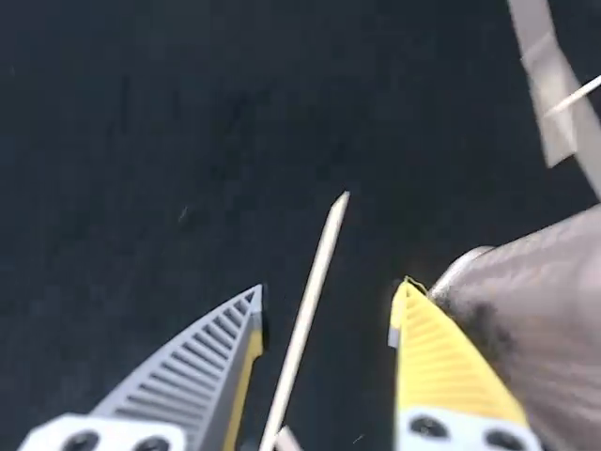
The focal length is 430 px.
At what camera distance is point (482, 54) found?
0.34 m

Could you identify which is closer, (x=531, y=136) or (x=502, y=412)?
(x=502, y=412)

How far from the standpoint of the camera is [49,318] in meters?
0.27

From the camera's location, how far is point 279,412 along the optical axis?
0.867ft

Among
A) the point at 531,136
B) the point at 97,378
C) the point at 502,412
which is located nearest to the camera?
the point at 502,412

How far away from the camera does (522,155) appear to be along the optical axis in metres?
0.32

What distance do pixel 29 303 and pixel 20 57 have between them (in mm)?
176

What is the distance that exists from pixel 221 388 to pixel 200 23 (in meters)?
0.30

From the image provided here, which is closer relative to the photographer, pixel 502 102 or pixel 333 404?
pixel 333 404

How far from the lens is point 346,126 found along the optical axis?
0.31 meters

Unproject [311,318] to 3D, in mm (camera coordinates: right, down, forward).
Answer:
(14, 63, 273)

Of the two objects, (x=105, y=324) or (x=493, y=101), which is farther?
(x=493, y=101)

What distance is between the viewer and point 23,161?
0.947 ft

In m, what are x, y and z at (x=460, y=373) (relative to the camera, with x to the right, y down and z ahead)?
(0.036, 0.033, 0.092)

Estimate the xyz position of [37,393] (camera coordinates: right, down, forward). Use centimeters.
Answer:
(-15.3, 10.5, 25.9)

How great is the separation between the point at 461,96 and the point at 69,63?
290 mm

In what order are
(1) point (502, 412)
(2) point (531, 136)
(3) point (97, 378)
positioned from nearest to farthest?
(1) point (502, 412), (3) point (97, 378), (2) point (531, 136)

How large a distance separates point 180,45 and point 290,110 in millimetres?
96

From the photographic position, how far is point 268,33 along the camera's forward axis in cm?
32.2

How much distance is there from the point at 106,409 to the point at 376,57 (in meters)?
0.31

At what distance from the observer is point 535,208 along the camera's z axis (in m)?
0.31

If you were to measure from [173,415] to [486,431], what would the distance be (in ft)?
0.18

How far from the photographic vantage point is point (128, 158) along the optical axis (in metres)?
0.29
